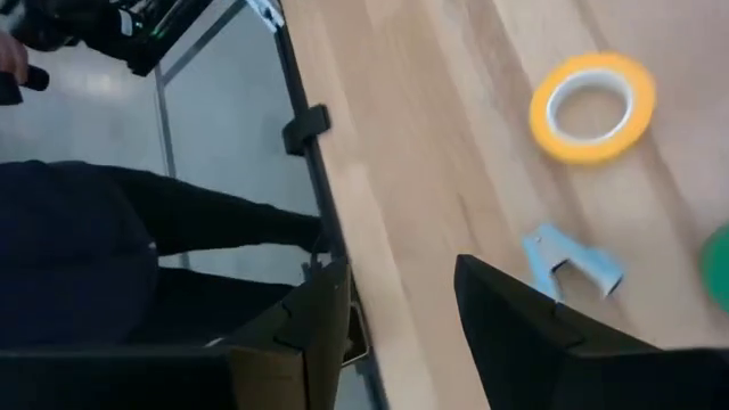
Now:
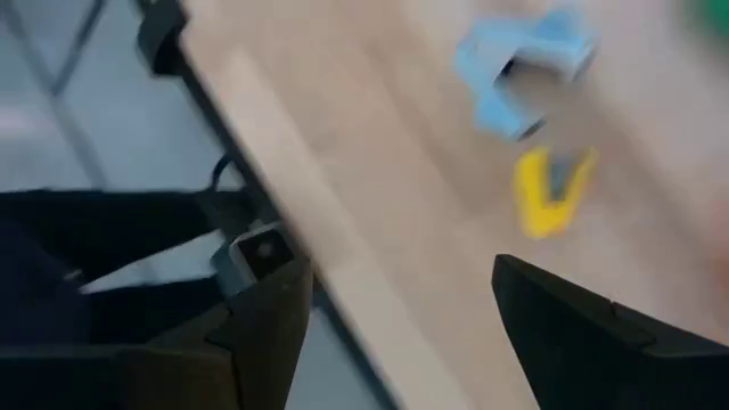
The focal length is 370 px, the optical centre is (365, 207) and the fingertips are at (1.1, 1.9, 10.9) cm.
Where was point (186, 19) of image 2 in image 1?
[328, 127]
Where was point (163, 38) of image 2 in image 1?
[304, 135]
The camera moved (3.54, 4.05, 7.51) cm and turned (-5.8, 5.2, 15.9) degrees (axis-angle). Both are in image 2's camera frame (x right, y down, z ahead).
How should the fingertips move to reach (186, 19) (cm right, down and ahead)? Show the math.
Same point in image 1: (328, 127)
Lens distortion: small
Without the rotation = (328, 127) rotated by (5.8, -5.2, -15.9) degrees = (266, 104)
Shift in y = 104 - 19 = 85 px
Pixels from centre = 104 - 207 = -103 px
Depth = (focal length × move down - pixels from centre × move ahead) / shift = (370 × 4.05 - (-103) × 7.51) / 85 = (1498.5 - (-773.53)) / 85 = 2272.03 / 85 = 26.7 cm
Right of the camera ≈ -13.1 cm
Down from the camera ≈ -13.7 cm
Offset = (right, down, depth) - fingertips = (-13.1, -13.7, 26.7) - (1.1, 1.9, 10.9) = (-14.2, -15.6, 15.8) cm
Between the fingers? no
